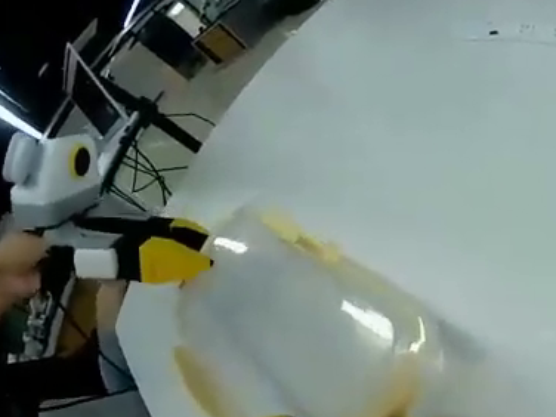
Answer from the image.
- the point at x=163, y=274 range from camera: 18.7 cm
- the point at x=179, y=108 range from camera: 497.0 cm
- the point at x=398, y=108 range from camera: 28.6 cm
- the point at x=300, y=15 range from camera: 377.8 cm
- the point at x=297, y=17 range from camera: 382.2 cm
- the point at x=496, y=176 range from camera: 18.0 cm
